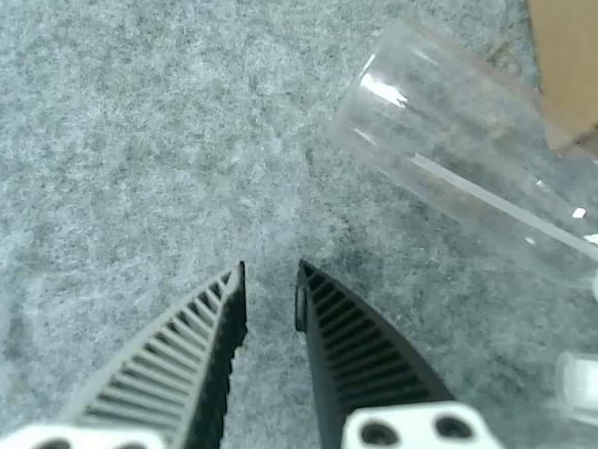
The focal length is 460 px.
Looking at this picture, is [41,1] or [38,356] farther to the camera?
[41,1]

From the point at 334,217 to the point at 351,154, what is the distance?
2.8cm

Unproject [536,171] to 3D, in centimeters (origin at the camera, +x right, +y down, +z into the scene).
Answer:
(8.9, -2.0, 17.5)

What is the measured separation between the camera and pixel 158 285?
177mm

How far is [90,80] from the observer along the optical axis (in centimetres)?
19.6

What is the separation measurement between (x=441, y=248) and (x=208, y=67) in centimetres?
12.5

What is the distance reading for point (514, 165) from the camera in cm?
17.9

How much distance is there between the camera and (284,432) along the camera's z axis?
160 millimetres

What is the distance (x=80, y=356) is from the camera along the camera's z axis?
0.170 m

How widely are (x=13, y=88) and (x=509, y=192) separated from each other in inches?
8.12

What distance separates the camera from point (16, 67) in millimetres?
199

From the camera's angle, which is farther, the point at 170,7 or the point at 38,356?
the point at 170,7

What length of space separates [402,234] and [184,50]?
123 millimetres

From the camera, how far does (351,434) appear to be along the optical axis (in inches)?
2.81

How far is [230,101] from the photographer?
0.645ft

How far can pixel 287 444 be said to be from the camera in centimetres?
15.8

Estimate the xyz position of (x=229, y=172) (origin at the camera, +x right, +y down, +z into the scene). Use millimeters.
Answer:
(-28, -21, 188)

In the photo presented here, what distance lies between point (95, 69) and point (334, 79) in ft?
0.341

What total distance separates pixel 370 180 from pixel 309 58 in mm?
61

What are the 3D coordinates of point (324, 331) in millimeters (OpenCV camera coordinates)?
(6, 24, 105)
